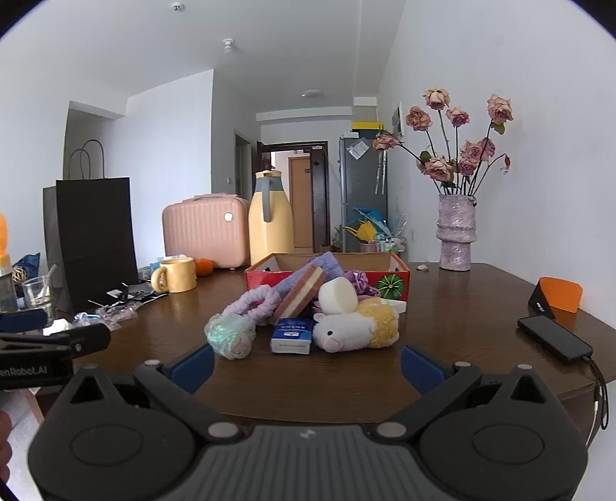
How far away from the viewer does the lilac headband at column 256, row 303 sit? about 45.3 cm
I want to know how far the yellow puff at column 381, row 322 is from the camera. about 36.8 cm
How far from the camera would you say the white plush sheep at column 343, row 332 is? about 36.6 cm
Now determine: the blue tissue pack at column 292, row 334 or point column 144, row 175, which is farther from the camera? point column 144, row 175
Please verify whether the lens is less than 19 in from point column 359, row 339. yes
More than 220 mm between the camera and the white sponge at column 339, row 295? yes
